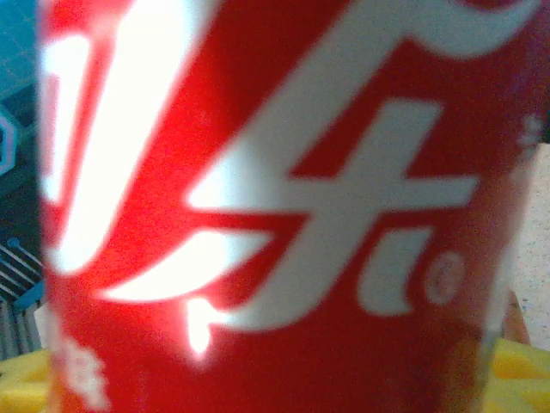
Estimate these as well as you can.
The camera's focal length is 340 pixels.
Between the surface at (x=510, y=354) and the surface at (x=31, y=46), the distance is 74cm.
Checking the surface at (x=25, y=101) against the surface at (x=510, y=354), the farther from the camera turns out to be the surface at (x=25, y=101).
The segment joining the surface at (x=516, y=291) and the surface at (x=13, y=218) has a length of 80cm.
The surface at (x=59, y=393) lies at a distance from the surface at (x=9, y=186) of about 71cm.
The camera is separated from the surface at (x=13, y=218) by 63cm.
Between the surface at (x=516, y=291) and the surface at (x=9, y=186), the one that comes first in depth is the surface at (x=516, y=291).
